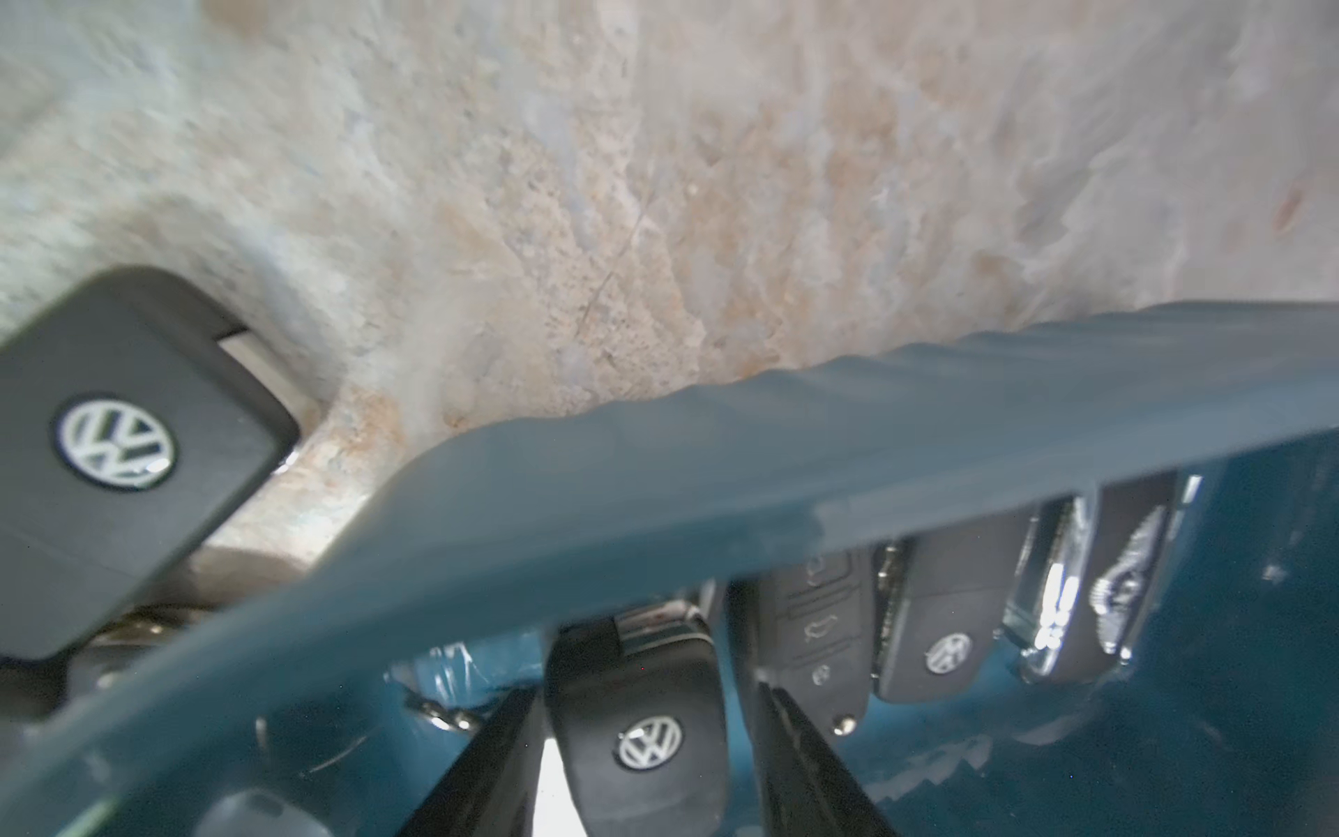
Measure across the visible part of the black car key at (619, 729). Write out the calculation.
Actual size ~ 3.2 cm
Edge pixels: (556, 740), (724, 712)
Apparent size = sqrt((724 - 556)**2 + (740 - 712)**2) = 170 px
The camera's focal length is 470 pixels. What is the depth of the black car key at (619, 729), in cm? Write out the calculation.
Depth = focal length * actual size / apparent size = 470 * 3.2 / 170 = 8.8 cm
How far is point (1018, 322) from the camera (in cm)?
10.3
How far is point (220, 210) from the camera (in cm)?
6.9
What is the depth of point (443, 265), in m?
0.077
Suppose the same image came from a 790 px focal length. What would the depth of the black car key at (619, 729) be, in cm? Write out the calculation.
Depth = focal length * actual size / apparent size = 790 * 3.2 / 170 = 14.9 cm
